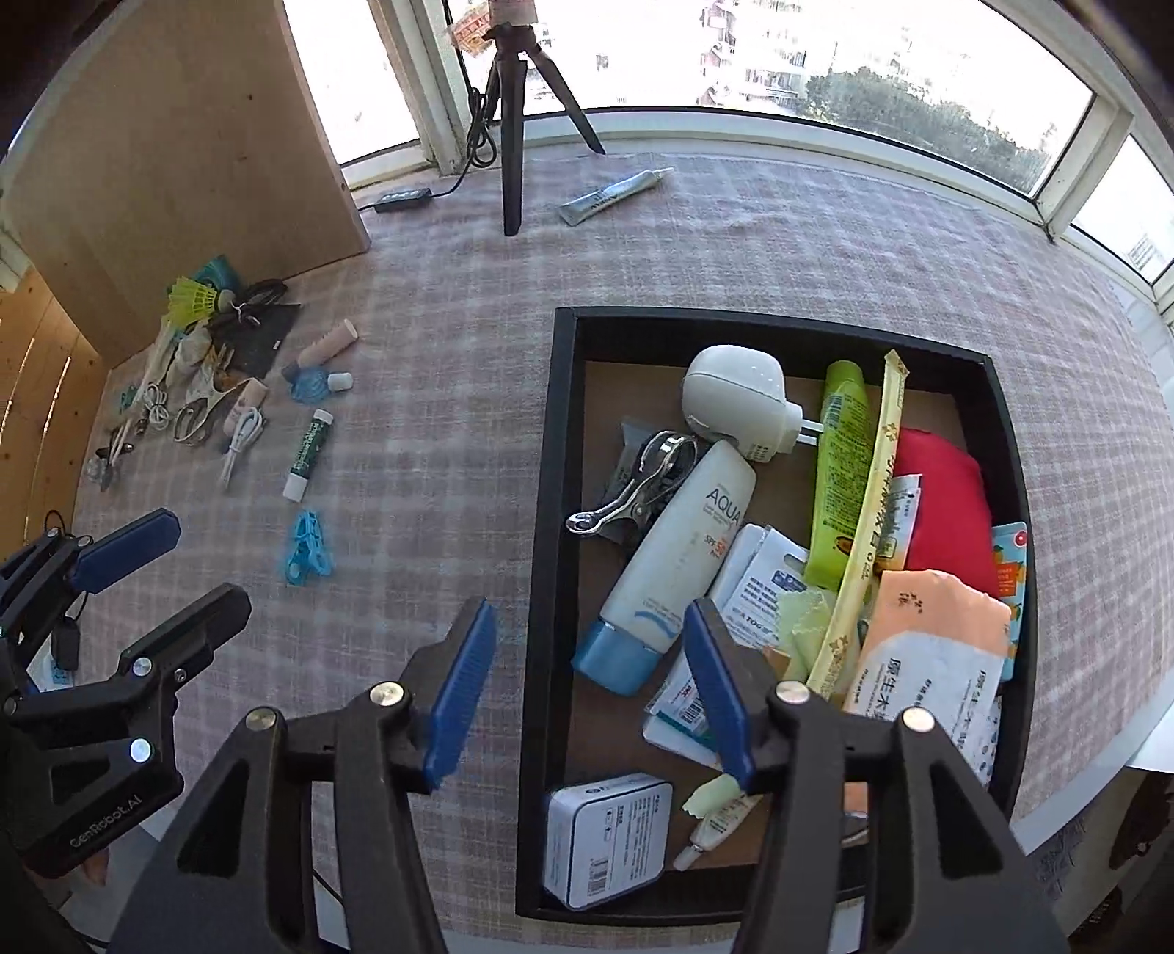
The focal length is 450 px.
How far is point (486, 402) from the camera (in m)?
0.295
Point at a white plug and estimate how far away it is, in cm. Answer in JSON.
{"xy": [737, 401], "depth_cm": 22.2}
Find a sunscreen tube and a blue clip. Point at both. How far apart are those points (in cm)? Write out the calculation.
Sunscreen tube: pixel (674, 558), depth ≈ 21.9 cm
Blue clip: pixel (308, 558), depth ≈ 26.1 cm
Offset in the image plane ≈ 23.2 cm
Depth offset = 26.1 - 21.9 = 4.2 cm
Total distance = sqrt(offset in the image plane^2 + depth offset^2) = sqrt(23.2^2 + 4.2^2) = 23.6 cm
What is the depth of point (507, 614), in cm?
25.4
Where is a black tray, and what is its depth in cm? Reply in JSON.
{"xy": [543, 514], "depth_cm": 21.9}
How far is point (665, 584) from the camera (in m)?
0.216
